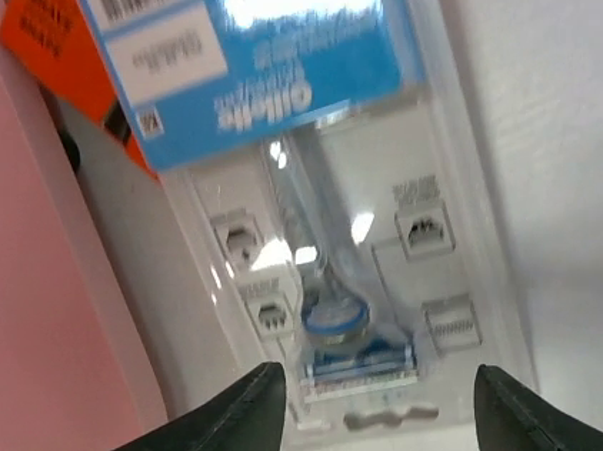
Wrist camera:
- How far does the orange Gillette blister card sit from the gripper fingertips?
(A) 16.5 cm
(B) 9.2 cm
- A
